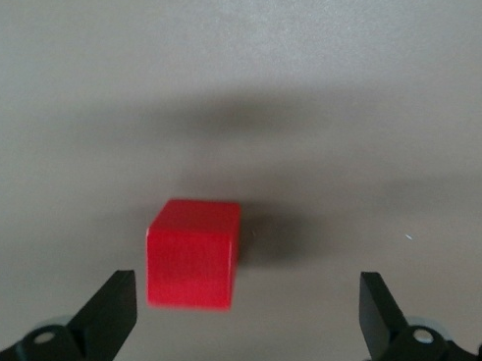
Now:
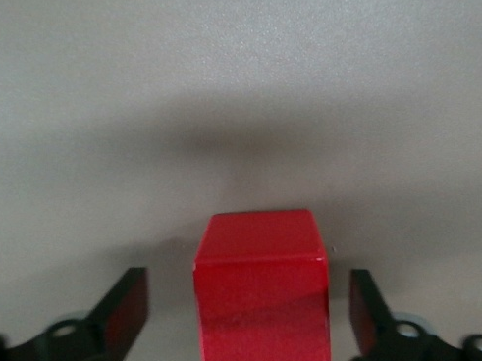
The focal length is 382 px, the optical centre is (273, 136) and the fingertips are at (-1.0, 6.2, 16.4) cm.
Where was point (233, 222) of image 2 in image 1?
[181, 206]
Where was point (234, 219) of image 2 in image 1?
[182, 203]
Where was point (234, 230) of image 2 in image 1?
[180, 212]
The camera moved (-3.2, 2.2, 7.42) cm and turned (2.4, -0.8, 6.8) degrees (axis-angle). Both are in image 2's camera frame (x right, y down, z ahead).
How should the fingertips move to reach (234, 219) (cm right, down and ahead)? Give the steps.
Same point in image 1: (182, 203)
Lens distortion: small
Without the rotation = (182, 203) rotated by (-2.4, 0.8, -6.8) degrees = (196, 229)
Shift in x = 196 − 234 = -38 px
Pixels from centre = 196 − 273 = -77 px
Depth = (focal length × move right − pixels from centre × move ahead) ÷ shift = (382 × (-3.2) − (-77) × 7.42) ÷ (-38) = (-1222.4 − (-571.34)) ÷ (-38) = -651.06 ÷ (-38) = 17.1 cm
Right of the camera = (x − centre x) × depth ÷ focal length = (234 − 273) × 17.1 ÷ 382 = -1.7 cm
Down from the camera = (y − centre y) × depth ÷ focal length = (219 − 136) × 17.1 ÷ 382 = 3.7 cm
Offset = (right, down, depth) − fingertips = (-1.7, 3.7, 17.1) − (-1.0, 6.2, 16.4) = (-0.7, -2.5, 0.7) cm
Between the fingers? no
